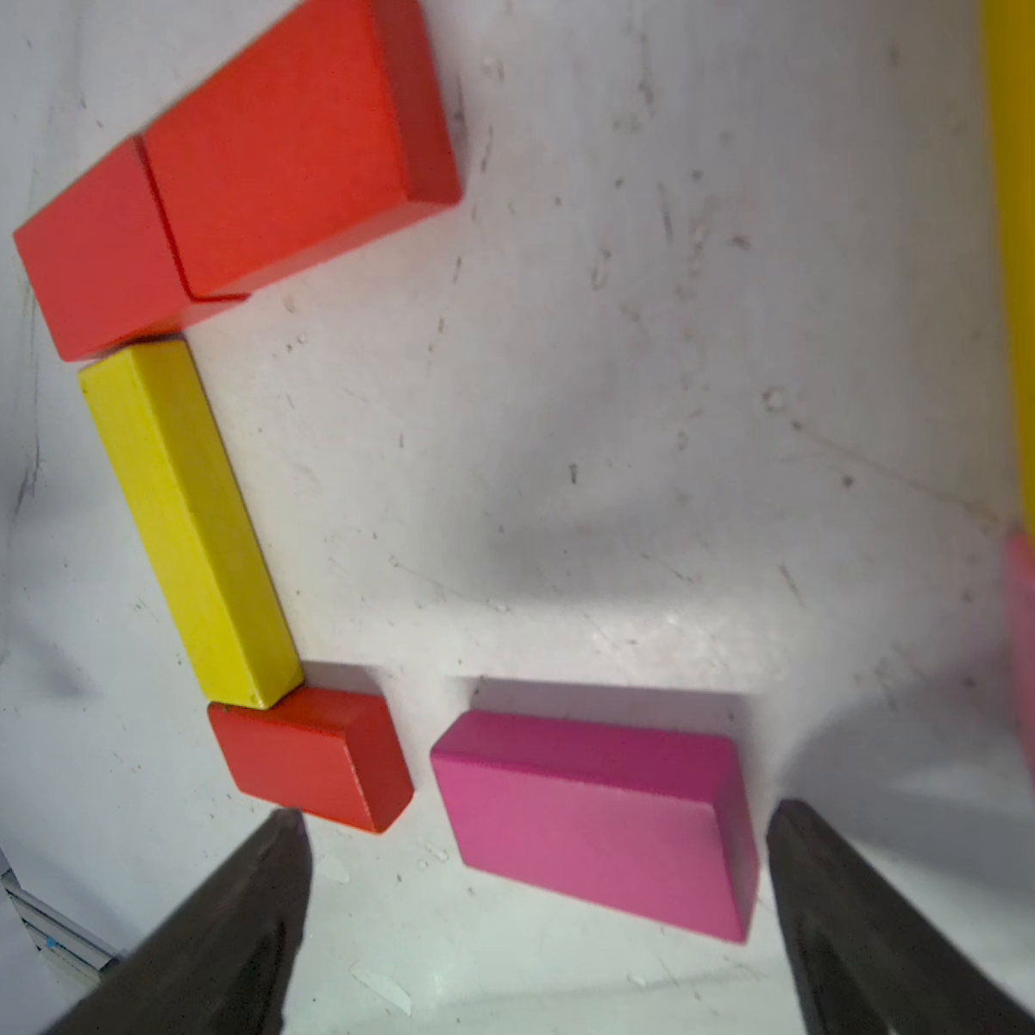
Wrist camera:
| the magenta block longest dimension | 62 mm. |
